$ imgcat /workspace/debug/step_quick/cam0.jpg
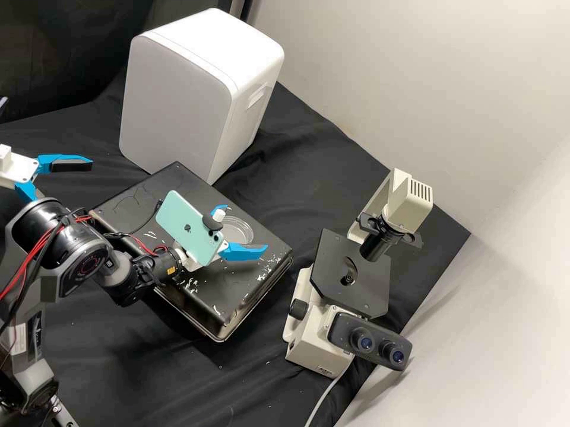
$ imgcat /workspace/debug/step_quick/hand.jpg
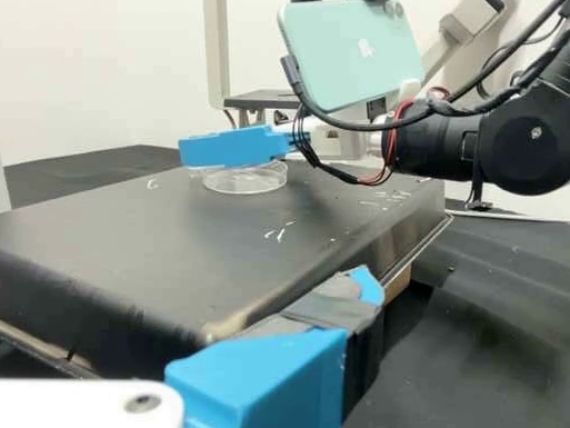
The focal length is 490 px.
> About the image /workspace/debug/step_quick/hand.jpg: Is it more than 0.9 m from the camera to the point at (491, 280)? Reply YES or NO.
NO
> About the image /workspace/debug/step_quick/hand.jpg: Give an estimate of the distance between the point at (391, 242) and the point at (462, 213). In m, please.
0.361 m
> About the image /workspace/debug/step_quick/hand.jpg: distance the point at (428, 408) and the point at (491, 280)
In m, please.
0.212 m
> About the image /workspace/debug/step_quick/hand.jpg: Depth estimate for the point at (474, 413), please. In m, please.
0.319 m
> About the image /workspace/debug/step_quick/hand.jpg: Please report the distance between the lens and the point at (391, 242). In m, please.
0.354 m
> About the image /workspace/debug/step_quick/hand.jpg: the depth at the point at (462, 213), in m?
0.675 m
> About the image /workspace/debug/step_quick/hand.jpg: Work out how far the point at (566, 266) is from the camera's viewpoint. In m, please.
0.519 m
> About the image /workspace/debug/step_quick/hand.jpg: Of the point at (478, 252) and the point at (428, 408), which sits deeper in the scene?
the point at (478, 252)
